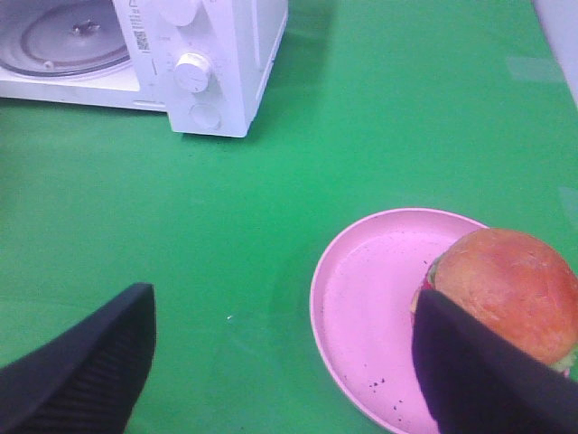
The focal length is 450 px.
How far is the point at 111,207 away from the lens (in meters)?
0.490

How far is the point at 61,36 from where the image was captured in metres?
0.609

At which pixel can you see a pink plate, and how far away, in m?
(370,308), 0.406 m

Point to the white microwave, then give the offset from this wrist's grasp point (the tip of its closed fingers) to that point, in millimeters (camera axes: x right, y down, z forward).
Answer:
(218, 63), offset (-72, -169, 337)

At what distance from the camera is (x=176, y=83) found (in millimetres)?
485

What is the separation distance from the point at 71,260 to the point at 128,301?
0.394 metres

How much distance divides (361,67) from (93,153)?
0.373 metres

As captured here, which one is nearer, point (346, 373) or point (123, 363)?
point (123, 363)

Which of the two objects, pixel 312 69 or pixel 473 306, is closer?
pixel 473 306

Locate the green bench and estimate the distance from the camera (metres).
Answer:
(388, 118), 0.570 metres

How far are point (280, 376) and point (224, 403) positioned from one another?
0.159 ft

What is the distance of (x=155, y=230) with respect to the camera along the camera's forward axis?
1.541 feet

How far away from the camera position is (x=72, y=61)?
57.3cm

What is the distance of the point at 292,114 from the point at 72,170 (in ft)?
0.886

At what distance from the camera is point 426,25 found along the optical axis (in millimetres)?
701

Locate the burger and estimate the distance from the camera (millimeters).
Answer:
[510,293], 310 millimeters

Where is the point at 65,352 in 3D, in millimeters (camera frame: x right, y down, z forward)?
(-38, 26, 77)

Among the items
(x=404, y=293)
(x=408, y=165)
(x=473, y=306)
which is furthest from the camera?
(x=408, y=165)

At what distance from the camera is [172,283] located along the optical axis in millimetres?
429

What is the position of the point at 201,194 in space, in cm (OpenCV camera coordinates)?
(-9.7, -0.6, 49.8)

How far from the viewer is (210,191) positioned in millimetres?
502
